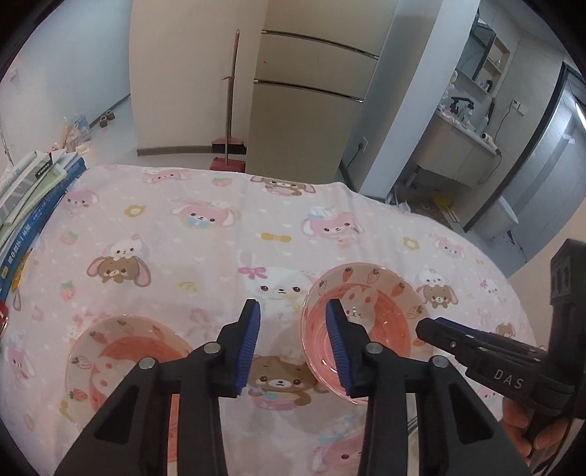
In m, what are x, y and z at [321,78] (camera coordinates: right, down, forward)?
(0.128, -0.741, 0.783)

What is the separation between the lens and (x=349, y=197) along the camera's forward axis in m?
0.334

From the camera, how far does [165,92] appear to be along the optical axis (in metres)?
1.046

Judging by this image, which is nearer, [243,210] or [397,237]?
[243,210]

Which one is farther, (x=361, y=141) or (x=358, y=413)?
(x=361, y=141)

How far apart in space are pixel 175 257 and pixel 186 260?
0.014 m

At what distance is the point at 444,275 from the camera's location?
28.8 cm

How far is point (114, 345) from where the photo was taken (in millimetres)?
121

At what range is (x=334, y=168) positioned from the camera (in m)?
1.212

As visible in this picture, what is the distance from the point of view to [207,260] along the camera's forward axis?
22.7 centimetres

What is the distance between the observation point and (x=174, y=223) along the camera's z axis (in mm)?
246

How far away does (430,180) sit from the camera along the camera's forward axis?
188.7 centimetres

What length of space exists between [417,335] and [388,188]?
1.495 meters

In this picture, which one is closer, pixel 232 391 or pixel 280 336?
pixel 232 391

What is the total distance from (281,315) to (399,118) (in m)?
1.273

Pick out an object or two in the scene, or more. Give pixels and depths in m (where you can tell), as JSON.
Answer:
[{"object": "pink cloth", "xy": [205, 256], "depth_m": 0.230}, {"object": "books", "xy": [44, 190]}]

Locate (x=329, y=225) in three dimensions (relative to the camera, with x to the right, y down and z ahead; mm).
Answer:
(49, -28, 295)

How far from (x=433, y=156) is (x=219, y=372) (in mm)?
1626
